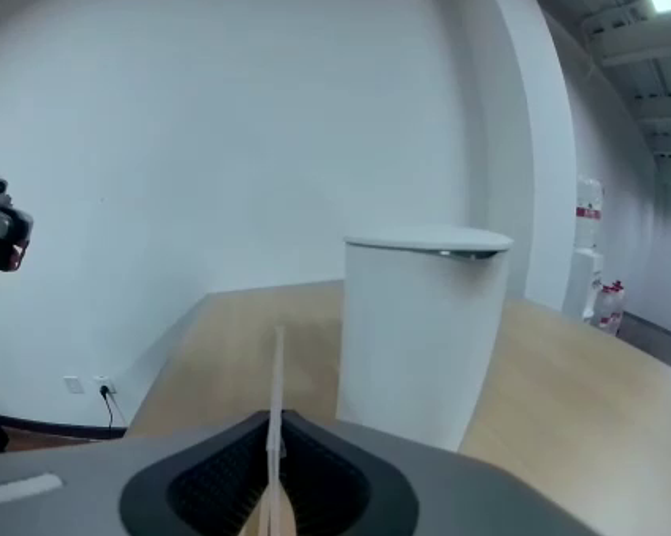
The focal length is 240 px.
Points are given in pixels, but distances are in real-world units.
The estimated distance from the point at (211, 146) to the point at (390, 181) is 651 millimetres.
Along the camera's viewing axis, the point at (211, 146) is 692 millimetres out.
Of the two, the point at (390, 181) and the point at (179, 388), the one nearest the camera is the point at (179, 388).
